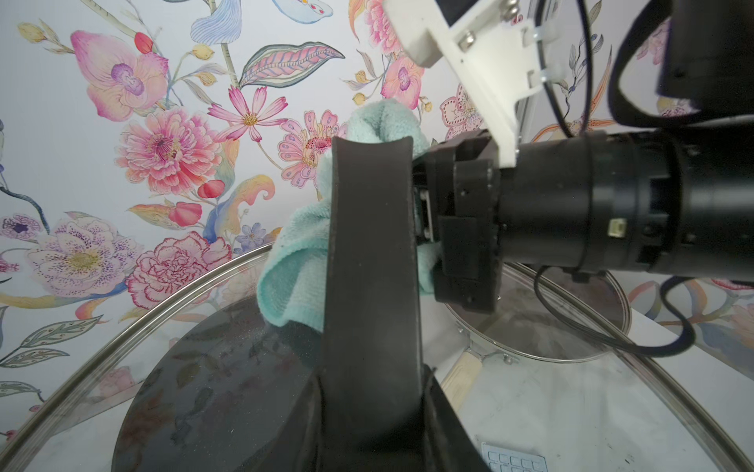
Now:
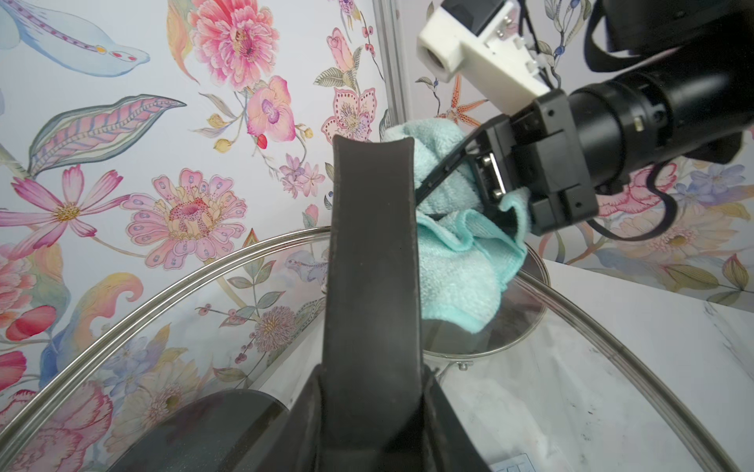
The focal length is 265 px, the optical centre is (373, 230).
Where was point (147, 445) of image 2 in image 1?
[248, 305]
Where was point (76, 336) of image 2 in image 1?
[229, 209]
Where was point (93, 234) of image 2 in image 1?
[259, 140]
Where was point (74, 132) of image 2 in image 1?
[271, 61]
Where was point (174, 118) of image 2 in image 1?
[333, 67]
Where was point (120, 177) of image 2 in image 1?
[286, 104]
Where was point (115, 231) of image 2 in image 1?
[271, 143]
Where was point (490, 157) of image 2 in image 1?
moved
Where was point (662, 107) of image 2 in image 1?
moved
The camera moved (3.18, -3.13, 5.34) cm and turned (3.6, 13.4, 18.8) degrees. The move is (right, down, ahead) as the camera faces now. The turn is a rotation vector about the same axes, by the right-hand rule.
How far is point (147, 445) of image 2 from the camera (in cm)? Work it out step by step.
Same point in image 1: (248, 305)
Lens distortion: small, but non-square pixels can throw off triangulation
Estimated depth: about 35.1 cm
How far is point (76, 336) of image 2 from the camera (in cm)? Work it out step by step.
Same point in image 1: (229, 209)
Lens distortion: small
Corrected for the turn = (229, 209) rotated by (-3.6, -13.4, -18.8) degrees = (140, 291)
Shift in x = 140 - 76 = 64 px
Pixels from centre = 140 - 373 = -233 px
Depth = (focal length * move right - pixels from centre * move ahead) / shift = (265 * 3.18 - (-233) * 5.34) / 64 = (842.7 - (-1244.22)) / 64 = 2086.92 / 64 = 32.6 cm
